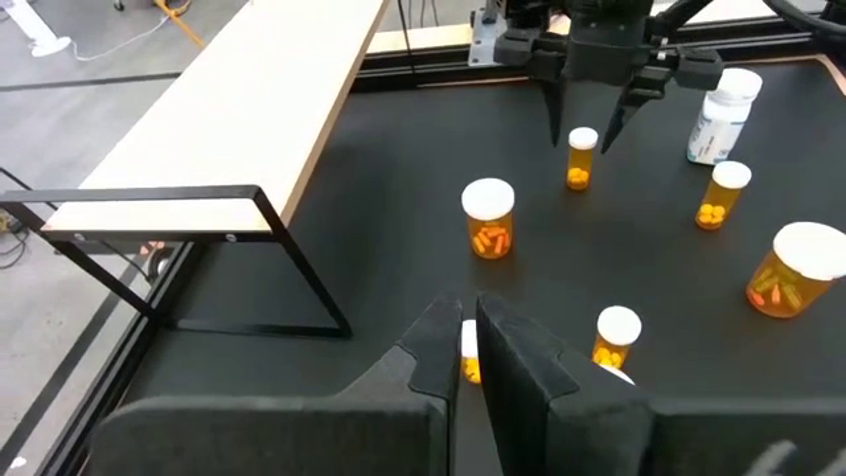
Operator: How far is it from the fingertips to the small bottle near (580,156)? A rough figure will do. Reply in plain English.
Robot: Straight-line range from the fingertips to the small bottle near (580,156): 0.35 meters.
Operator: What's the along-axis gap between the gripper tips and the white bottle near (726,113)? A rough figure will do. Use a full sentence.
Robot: The approach depth from the fingertips to the white bottle near (726,113) is about 0.32 meters.
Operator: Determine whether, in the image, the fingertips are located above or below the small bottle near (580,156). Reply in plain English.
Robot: The fingertips appear below the small bottle near (580,156) in the image.
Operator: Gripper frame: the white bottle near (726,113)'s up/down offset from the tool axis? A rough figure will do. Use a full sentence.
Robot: In gripper coordinates, the vertical delta from the gripper's pointing axis to the white bottle near (726,113) is 0.03 meters up.
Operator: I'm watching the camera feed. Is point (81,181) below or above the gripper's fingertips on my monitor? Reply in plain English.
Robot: Point (81,181) appears above the gripper's fingertips in the 2D image.
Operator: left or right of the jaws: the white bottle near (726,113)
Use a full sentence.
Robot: Measured against the claw, the white bottle near (726,113) lies right.
